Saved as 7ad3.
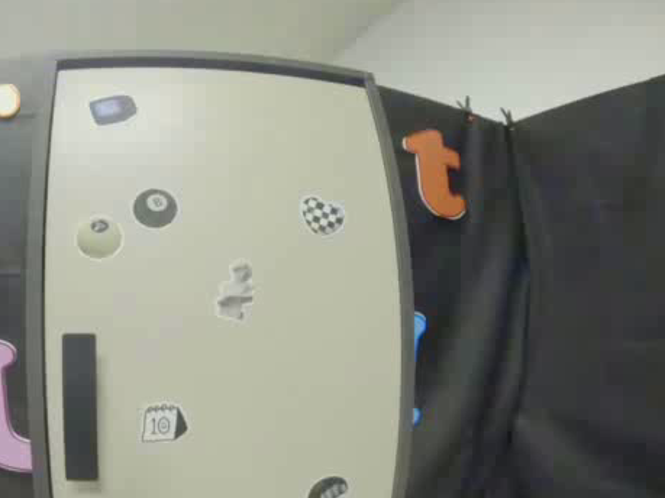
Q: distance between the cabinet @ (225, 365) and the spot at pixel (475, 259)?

Approximately 103.9 cm.

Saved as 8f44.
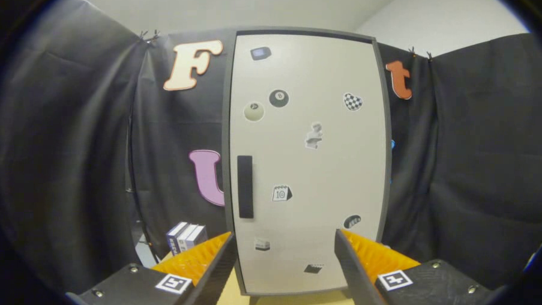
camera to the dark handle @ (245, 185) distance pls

Approximately 40.1 cm.

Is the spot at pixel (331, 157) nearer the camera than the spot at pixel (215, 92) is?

Yes.

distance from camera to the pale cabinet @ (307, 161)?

Approximately 40.4 cm.

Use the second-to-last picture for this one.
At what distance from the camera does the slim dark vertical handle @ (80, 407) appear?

Approximately 32.4 cm.

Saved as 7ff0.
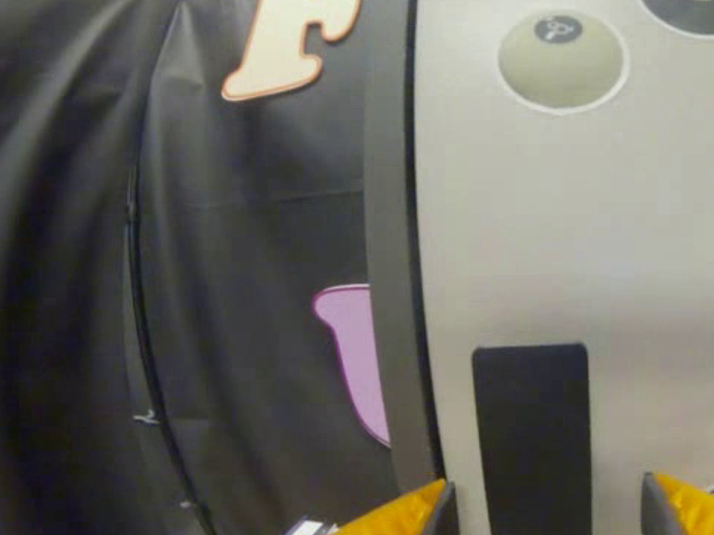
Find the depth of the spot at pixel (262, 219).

Approximately 81.8 cm.

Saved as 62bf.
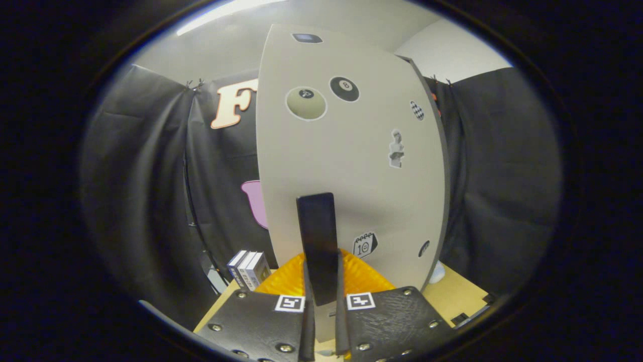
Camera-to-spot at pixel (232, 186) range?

Approximately 76.2 cm.

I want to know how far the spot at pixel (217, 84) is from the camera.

Approximately 65.3 cm.

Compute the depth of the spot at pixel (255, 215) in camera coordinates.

Approximately 78.8 cm.

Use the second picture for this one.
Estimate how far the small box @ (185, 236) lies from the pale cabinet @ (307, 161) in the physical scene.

Approximately 62.8 cm.

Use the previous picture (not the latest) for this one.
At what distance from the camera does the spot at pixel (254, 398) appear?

Approximately 83.0 cm.

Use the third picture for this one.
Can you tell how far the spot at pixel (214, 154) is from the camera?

Approximately 85.3 cm.

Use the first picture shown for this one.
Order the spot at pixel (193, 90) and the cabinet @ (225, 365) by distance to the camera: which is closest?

The cabinet @ (225, 365).

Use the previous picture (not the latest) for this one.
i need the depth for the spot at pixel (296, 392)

Approximately 80.8 cm.

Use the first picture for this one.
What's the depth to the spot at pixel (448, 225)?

Approximately 130.0 cm.

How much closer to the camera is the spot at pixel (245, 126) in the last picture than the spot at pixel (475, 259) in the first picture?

57.4 cm.

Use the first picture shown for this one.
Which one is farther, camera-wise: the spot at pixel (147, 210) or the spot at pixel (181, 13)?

The spot at pixel (181, 13).

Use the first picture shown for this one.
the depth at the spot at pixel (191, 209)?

Approximately 41.5 cm.

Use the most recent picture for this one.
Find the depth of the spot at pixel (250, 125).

Approximately 72.4 cm.

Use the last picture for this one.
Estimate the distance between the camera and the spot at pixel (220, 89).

Approximately 66.1 cm.

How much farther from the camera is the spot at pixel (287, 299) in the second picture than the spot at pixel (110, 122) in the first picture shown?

6.9 cm.

